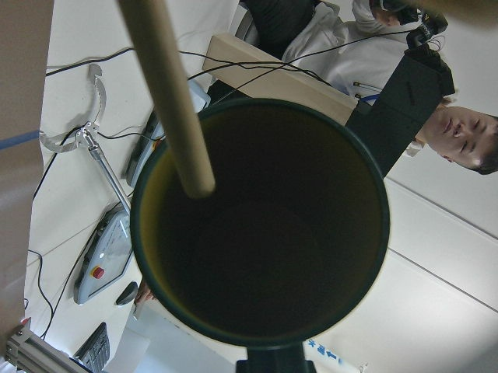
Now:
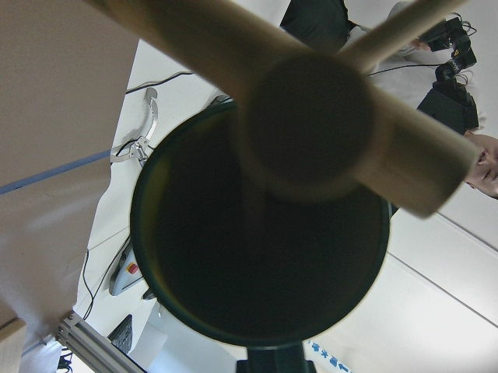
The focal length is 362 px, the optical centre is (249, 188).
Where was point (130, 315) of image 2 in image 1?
[104, 323]
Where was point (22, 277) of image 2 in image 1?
out of view
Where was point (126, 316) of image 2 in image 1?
[99, 324]
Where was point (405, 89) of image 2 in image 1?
[375, 65]
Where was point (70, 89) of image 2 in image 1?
out of view
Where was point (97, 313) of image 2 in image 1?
[63, 324]
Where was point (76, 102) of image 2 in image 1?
out of view
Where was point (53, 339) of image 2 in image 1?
[3, 359]
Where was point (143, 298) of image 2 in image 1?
[117, 303]
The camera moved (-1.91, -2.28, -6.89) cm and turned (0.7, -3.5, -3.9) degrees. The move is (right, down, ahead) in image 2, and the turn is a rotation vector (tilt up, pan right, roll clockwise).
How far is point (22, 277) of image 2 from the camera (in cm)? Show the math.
Same point in image 1: out of view, so can't triangulate
Depth by eye ≈ 48.1 cm
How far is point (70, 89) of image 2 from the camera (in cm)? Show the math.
Same point in image 1: out of view, so can't triangulate
Depth by eye ≈ 36.2 cm
